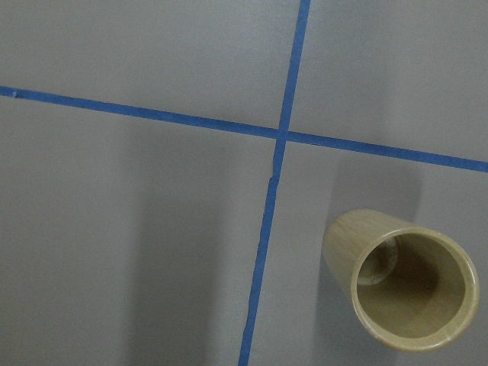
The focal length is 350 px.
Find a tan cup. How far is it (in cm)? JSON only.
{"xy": [409, 280], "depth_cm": 32.0}
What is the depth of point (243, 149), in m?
0.36
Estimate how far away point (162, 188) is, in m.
0.37
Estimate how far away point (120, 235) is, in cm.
37.2
